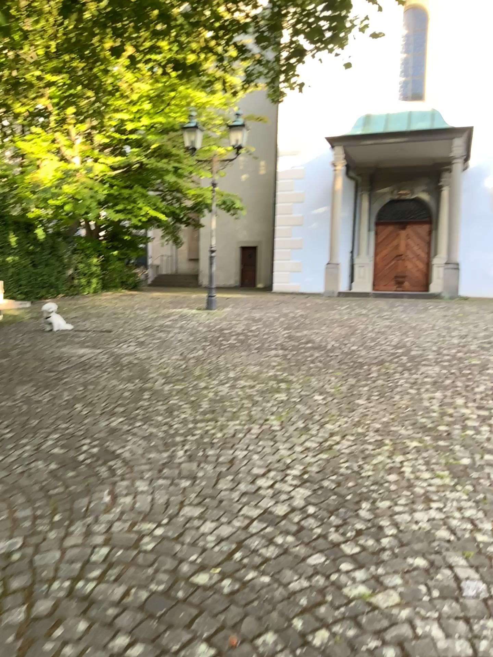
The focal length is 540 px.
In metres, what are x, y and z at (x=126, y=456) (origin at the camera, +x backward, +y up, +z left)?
(-3.10, -0.77, 0.68)

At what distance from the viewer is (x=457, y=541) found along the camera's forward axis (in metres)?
2.16

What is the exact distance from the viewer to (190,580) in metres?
1.97

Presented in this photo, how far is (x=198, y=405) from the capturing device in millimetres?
4070

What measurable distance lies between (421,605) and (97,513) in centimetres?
142

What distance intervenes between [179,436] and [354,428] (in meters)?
1.12

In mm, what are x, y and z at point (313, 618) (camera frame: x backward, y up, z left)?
(-1754, -957, -218)

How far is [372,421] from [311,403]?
1.84 feet

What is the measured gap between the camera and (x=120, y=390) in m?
4.62

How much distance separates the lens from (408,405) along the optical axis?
3.98m

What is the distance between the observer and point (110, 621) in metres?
1.80

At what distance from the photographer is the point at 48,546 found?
221 cm

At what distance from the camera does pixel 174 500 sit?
8.39ft

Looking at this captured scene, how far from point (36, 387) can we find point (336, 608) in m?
3.69

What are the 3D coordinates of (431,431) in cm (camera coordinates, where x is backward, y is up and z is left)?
(-342, -69, -117)

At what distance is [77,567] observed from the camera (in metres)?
2.08
